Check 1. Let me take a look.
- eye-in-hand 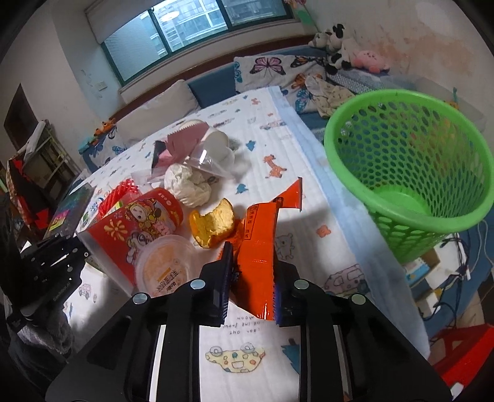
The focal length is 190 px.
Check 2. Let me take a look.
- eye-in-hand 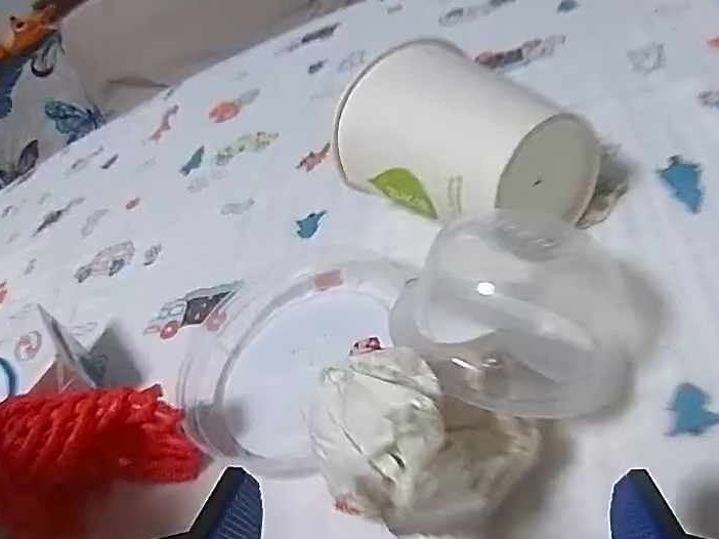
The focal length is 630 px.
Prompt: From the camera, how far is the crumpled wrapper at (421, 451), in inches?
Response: 5.3 inches

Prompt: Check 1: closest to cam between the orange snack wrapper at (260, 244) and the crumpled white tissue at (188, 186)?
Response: the orange snack wrapper

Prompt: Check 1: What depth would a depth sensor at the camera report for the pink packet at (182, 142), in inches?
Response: 8.0 inches

